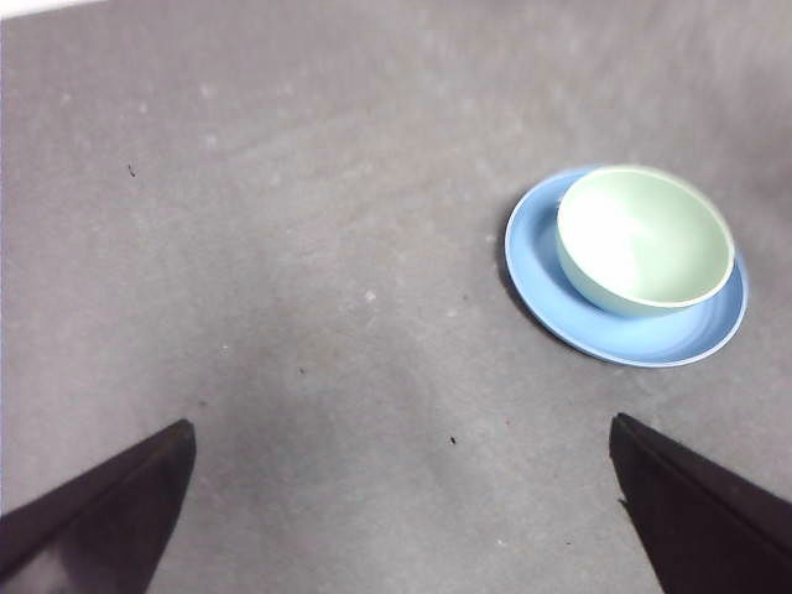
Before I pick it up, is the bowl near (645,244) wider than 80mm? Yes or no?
yes
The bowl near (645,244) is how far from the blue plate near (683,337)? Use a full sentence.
Measured in 3D, the distance from the blue plate near (683,337) to the bowl near (645,244) is 93mm.
